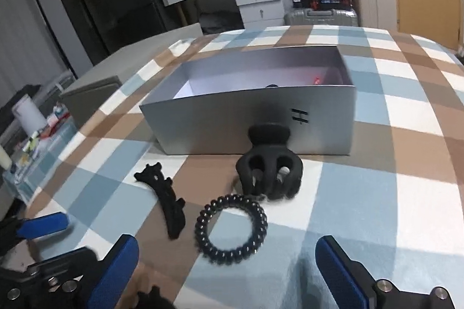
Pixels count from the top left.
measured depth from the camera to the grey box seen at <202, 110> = 0.177 meters.
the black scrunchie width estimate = 0.050 meters.
